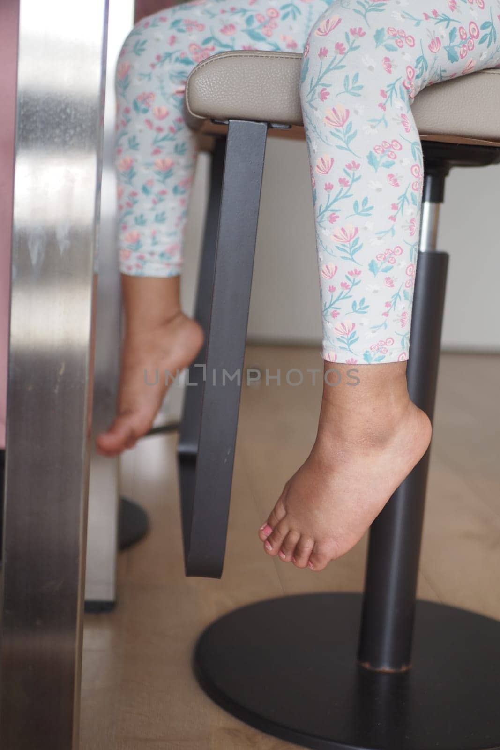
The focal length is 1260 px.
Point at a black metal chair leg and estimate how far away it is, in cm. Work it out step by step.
Pixel: (222, 357)
Endpoints: (196, 574), (245, 124)
Size in the image = sqrt((245 - 196)^2 + (574 - 124)^2) = 453 px
Actual size ≈ 36.0 cm
Distance = focal length * actual size / size in the image = 1260 * 36.0 / 453 = 100.1 cm
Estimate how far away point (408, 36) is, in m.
0.958
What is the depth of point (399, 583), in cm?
116.6
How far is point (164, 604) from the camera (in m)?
1.334
